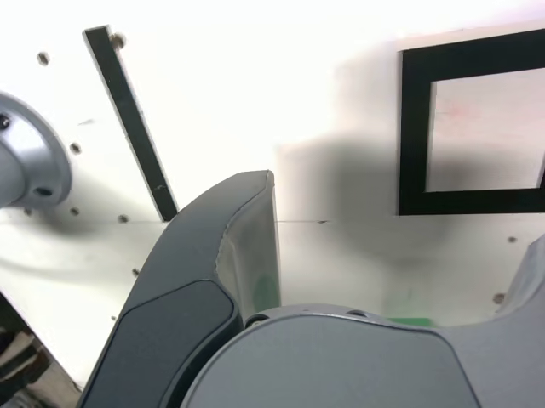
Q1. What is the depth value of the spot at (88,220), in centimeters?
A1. 30.7 centimeters

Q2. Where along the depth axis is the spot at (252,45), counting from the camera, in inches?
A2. 7.6 inches

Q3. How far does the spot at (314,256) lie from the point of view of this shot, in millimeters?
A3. 267 millimeters

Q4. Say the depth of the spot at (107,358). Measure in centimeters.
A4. 6.3 centimeters

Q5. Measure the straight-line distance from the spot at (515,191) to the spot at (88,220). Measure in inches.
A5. 13.3 inches

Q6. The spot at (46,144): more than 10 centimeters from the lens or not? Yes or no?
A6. Yes

